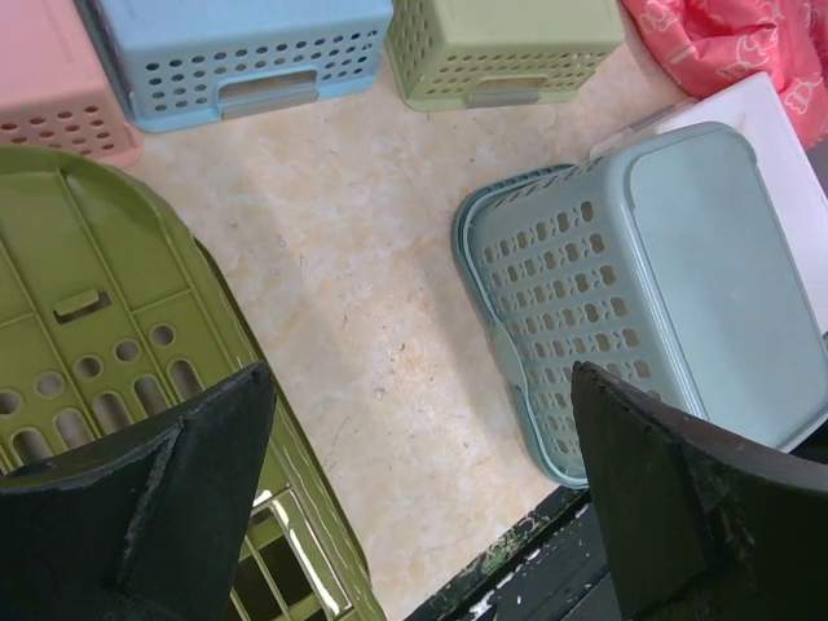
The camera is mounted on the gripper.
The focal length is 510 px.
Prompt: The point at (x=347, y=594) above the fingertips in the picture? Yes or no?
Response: no

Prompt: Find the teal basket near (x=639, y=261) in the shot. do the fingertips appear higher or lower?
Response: lower

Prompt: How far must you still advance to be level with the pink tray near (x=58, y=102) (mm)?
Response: ~193mm

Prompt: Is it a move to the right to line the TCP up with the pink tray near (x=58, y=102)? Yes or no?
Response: no

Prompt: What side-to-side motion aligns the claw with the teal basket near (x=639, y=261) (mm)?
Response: 132mm to the right

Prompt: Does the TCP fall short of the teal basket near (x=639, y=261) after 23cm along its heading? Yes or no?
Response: no

